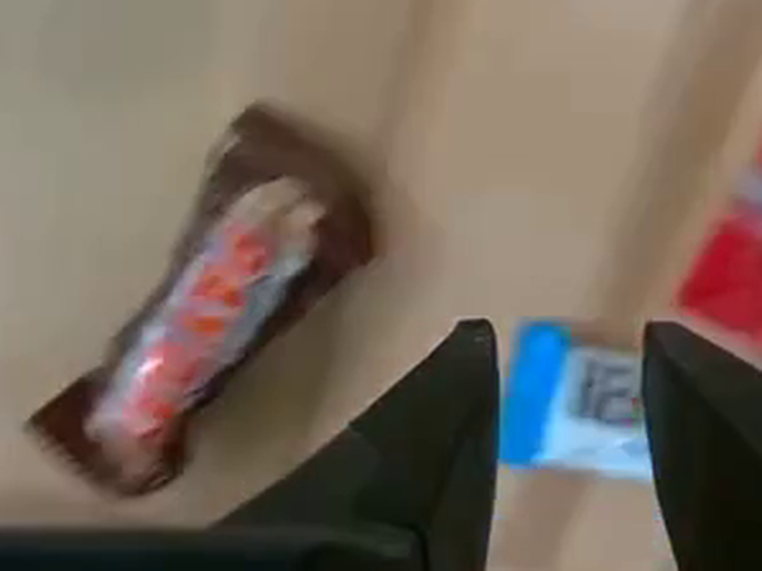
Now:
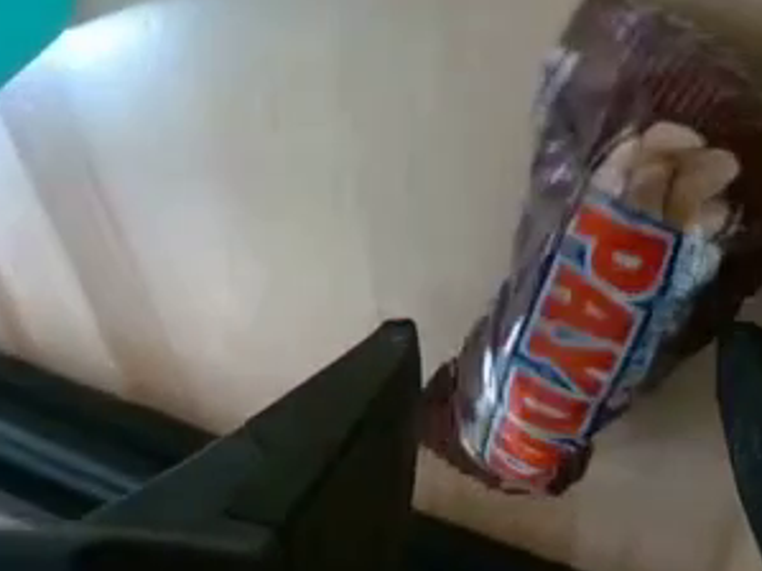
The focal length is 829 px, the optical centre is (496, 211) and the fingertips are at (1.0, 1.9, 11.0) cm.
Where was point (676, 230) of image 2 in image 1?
[280, 244]
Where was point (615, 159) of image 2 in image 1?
[251, 195]
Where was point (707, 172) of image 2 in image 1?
[304, 211]
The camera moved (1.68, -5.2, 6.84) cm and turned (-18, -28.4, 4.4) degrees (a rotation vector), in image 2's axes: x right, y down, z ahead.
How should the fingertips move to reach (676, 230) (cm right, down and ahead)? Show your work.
In image 1: (280, 244)
Lens distortion: small
Corrected for the turn = (280, 244) rotated by (18, 28.4, -4.4) degrees = (695, -27)
Disparity in y = -27 - 230 = -257 px
Pixels from centre = -27 - 211 = -238 px
Depth = (focal length * move down - pixels from centre * move ahead) / disparity = (829 * (-5.2) - (-238) * 6.84) / (-257) = (-4310.8 - (-1627.92)) / (-257) = -2682.88 / (-257) = 10.4 cm
Right of the camera = (x - centre x) * depth / focal length = (676 - 496) * 10.4 / 829 = 2.3 cm
Down from the camera = (y - centre y) * depth / focal length = (230 - 211) * 10.4 / 829 = 0.2 cm
From the fingertips = (right, down, depth) - fingertips = (2.3, 0.2, 10.4) - (1.0, 1.9, 11.0) = (1.3, -1.7, -0.6) cm
Between the fingers? maybe
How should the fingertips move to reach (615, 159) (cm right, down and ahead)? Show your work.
In image 1: (251, 195)
Lens distortion: small
Corrected for the turn = (251, 195) rotated by (18, 28.4, -4.4) degrees = (661, -75)
Disparity in y = -75 - 159 = -234 px
Pixels from centre = -75 - 211 = -286 px
Depth = (focal length * move down - pixels from centre * move ahead) / disparity = (829 * (-5.2) - (-286) * 6.84) / (-234) = (-4310.8 - (-1956.24)) / (-234) = -2354.56 / (-234) = 10.1 cm
Right of the camera = (x - centre x) * depth / focal length = (615 - 496) * 10.1 / 829 = 1.4 cm
Down from the camera = (y - centre y) * depth / focal length = (159 - 211) * 10.1 / 829 = -0.6 cm
From the fingertips = (right, down, depth) - fingertips = (1.4, -0.6, 10.1) - (1.0, 1.9, 11.0) = (0.4, -2.5, -0.9) cm
Between the fingers? no
